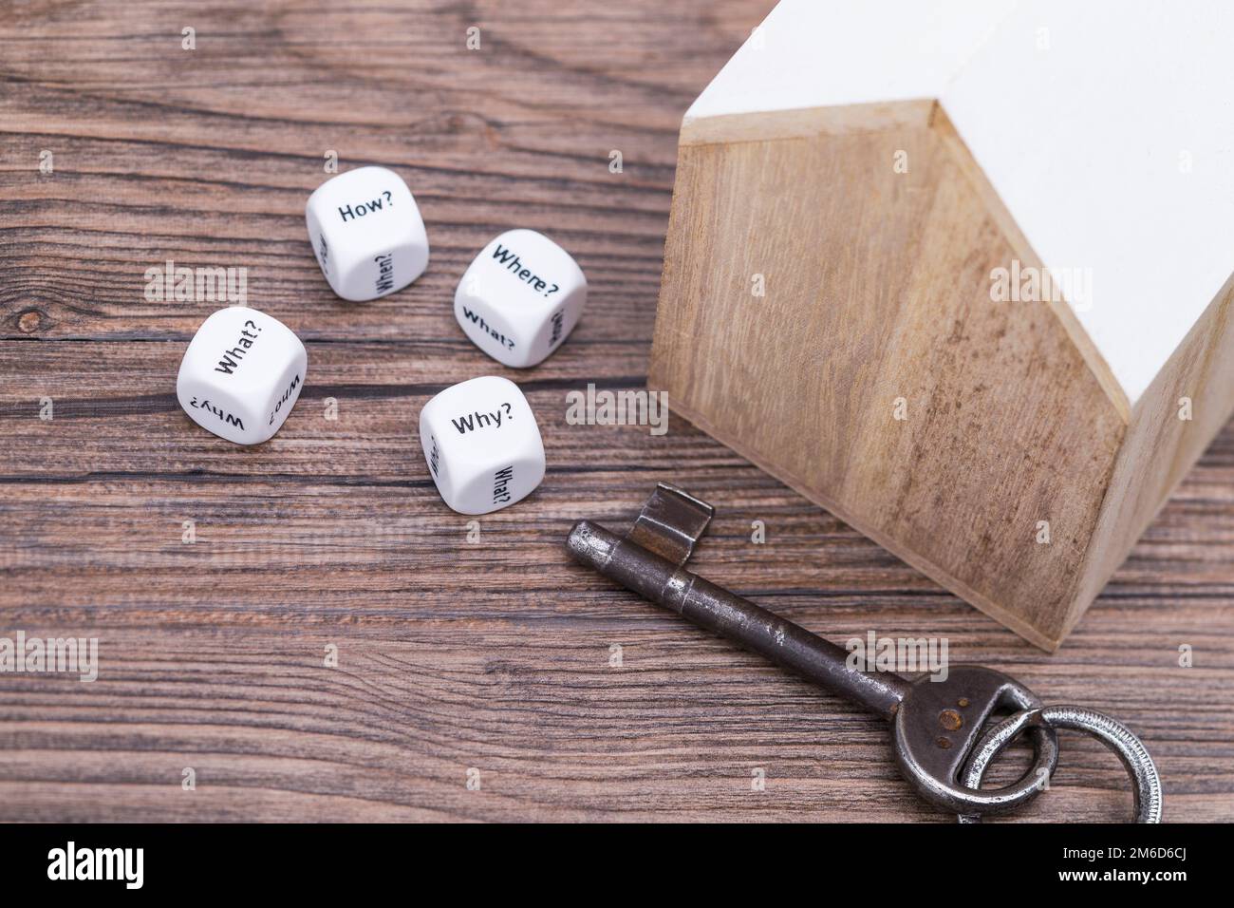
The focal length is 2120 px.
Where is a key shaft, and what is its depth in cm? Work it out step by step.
Location: (735, 616)
Edges: (571, 533), (900, 701)
Size in the image = sqrt((900 - 571)^2 + (701 - 533)^2) = 369 px
Physical size ≈ 5.1 cm
Distance = focal length * physical size / size in the image = 2120 * 5.1 / 369 = 29.3 cm
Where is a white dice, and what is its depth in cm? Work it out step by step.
Location: (519, 298)
Edges: (488, 353), (553, 242)
Size in the image = sqrt((553 - 488)^2 + (353 - 242)^2) = 129 px
Physical size ≈ 1.9 cm
Distance = focal length * physical size / size in the image = 2120 * 1.9 / 129 = 31.2 cm
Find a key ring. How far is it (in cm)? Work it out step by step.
Location: (1077, 723)
Edges: (983, 738), (1154, 765)
Size in the image = sqrt((1154 - 983)^2 + (765 - 738)^2) = 173 px
Physical size ≈ 2.3 cm
Distance = focal length * physical size / size in the image = 2120 * 2.3 / 173 = 28.2 cm
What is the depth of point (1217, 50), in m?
0.285
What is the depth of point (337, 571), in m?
0.296
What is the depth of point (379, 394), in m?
0.313
